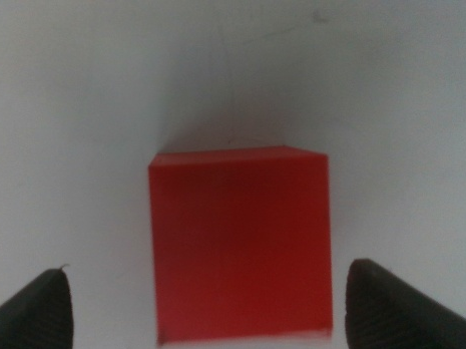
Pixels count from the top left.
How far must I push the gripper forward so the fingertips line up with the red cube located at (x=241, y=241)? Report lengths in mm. 8 mm or so.
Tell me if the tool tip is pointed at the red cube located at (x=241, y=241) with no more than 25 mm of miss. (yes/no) yes
